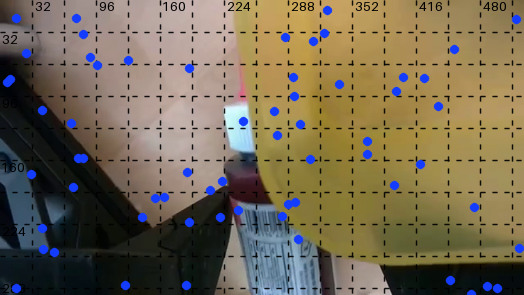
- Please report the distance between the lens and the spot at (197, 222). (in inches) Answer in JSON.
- {"estimate_in": 2.8}
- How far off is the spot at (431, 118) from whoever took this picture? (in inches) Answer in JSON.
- {"estimate_in": 3.6}
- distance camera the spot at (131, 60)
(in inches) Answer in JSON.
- {"estimate_in": 4.3}
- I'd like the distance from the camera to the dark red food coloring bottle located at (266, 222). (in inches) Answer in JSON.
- {"estimate_in": 3.3}
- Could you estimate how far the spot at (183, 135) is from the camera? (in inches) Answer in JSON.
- {"estimate_in": 4.5}
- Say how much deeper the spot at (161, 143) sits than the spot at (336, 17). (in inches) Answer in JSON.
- {"estimate_in": 1.2}
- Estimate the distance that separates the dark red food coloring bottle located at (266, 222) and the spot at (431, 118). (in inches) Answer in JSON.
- {"estimate_in": 2.6}
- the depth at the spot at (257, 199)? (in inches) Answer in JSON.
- {"estimate_in": 3.2}
